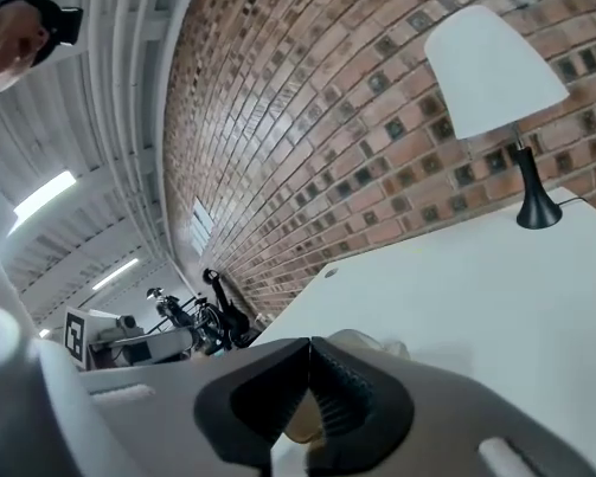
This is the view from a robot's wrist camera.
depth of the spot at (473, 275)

That's 21.7cm.

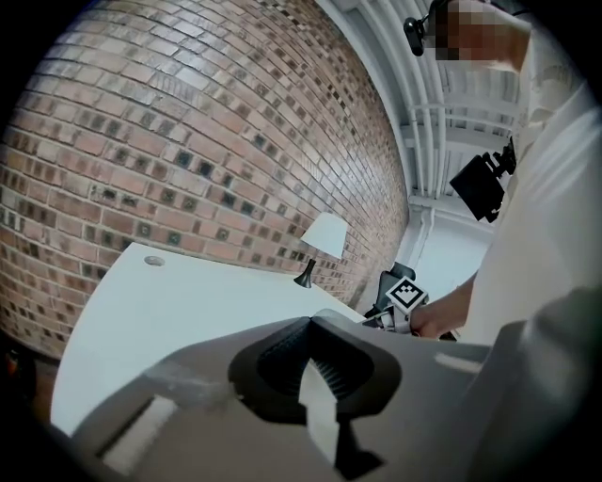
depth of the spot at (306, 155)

That's 58.6cm.

